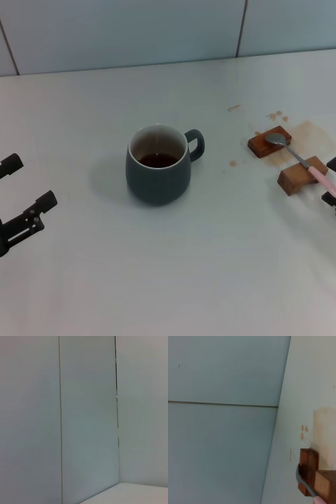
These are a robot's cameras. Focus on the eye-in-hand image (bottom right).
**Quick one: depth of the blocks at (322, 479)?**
Approximately 22.3 cm

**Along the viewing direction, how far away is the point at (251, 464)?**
Approximately 57.2 cm

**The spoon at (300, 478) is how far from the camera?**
Approximately 28.9 cm

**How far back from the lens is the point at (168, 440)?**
Approximately 51.1 cm

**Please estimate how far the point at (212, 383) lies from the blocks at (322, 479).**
Approximately 33.4 cm

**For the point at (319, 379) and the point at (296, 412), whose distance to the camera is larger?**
The point at (296, 412)

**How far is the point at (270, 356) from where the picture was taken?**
Approximately 47.2 cm

